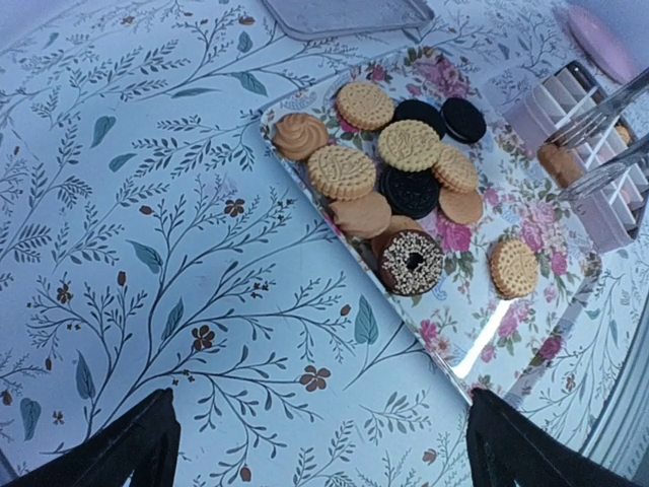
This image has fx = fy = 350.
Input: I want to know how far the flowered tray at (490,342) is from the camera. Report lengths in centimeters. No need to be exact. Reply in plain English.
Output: Along the camera's viewing axis, the flowered tray at (490,342) is 24 centimeters out.
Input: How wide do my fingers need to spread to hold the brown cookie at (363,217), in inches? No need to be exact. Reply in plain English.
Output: To fit around the brown cookie at (363,217), the fingers should spread 1 inch.
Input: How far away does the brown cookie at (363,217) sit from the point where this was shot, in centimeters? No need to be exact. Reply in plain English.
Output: The brown cookie at (363,217) has a depth from the camera of 22 centimeters.
